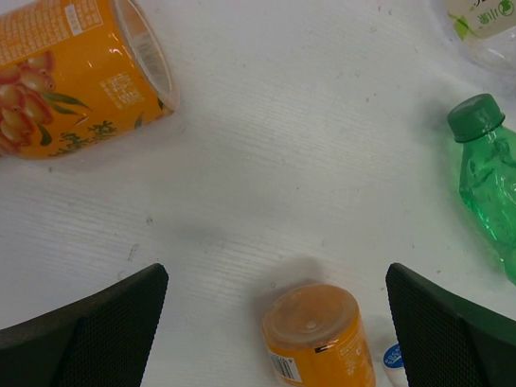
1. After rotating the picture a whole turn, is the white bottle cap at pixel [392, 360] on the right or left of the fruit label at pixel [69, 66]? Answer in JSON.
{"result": "right"}
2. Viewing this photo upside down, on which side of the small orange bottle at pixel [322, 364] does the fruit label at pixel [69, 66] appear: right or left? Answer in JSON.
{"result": "right"}
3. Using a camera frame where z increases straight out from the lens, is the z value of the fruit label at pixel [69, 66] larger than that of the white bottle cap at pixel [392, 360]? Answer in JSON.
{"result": "no"}
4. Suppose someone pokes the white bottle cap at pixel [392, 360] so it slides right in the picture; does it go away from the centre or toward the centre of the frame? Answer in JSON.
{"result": "away from the centre"}
